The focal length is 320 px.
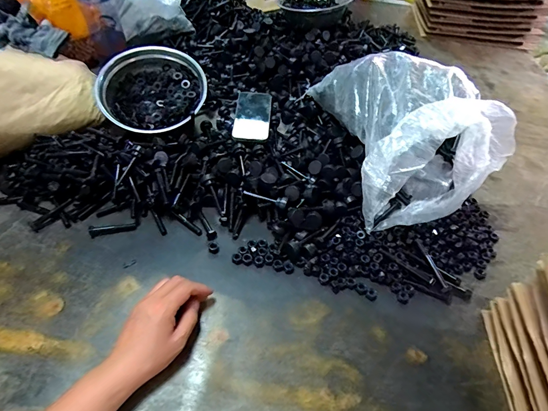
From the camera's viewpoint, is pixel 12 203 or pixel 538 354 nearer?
pixel 538 354

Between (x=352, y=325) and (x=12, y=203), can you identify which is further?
(x=12, y=203)

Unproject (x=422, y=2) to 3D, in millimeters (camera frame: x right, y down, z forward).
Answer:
(508, -696, 1120)

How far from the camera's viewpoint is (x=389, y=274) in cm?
51.4

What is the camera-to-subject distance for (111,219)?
0.539 metres

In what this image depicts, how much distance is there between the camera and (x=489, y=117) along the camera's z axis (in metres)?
0.503

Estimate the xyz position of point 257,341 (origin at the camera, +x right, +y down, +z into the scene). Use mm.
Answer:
(-24, 185, 442)

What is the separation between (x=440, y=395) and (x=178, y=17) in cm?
100.0

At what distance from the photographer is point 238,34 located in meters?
0.892

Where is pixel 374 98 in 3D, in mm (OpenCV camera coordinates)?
(173, -185, 565)

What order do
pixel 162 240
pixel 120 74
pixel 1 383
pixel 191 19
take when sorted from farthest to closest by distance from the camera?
pixel 191 19, pixel 120 74, pixel 162 240, pixel 1 383

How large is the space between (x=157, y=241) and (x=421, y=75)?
1.738ft

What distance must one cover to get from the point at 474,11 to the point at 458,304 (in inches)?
40.86

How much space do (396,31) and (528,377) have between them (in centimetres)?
92.0

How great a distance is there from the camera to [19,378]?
38.4 centimetres

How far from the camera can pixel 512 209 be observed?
0.648 m

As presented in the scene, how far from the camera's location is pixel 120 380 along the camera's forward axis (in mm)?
349

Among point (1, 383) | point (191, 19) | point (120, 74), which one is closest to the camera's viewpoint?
point (1, 383)

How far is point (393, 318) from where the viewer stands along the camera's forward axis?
0.485 meters

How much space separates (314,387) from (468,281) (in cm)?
30.7

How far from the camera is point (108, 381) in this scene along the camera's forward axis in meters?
0.345

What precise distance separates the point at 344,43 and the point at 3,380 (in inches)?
37.14

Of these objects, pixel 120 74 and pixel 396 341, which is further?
pixel 120 74
